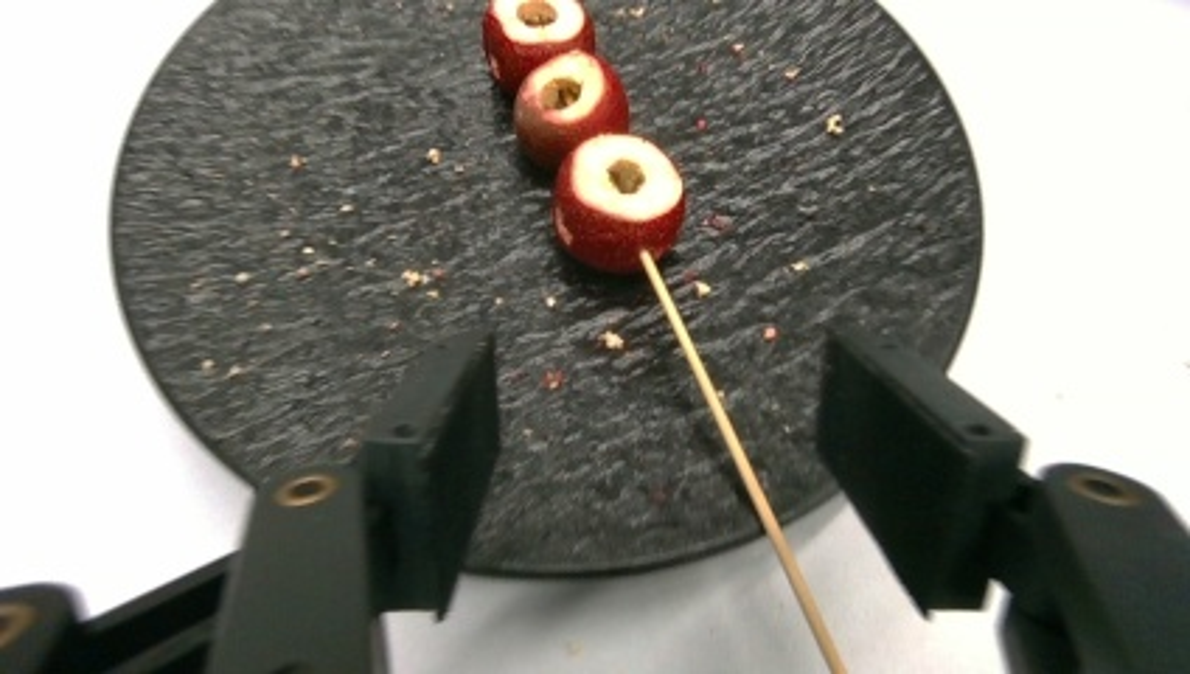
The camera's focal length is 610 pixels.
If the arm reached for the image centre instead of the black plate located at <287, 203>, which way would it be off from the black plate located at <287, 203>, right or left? Right
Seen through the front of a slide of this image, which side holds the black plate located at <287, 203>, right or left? Left
